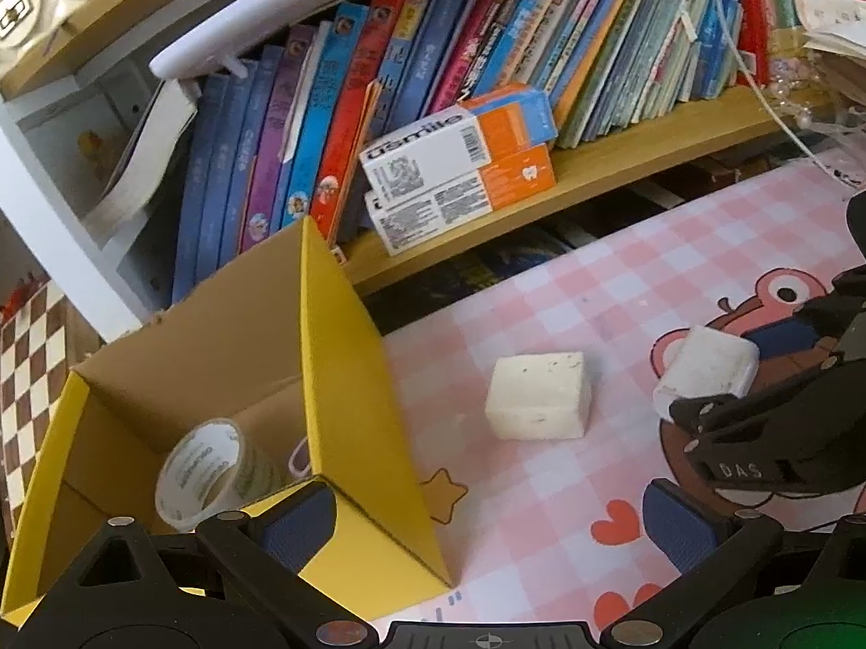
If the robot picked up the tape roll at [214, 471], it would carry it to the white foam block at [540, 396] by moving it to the right in the frame.
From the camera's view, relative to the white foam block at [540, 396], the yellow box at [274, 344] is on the left.
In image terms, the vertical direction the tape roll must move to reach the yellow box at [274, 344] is up.
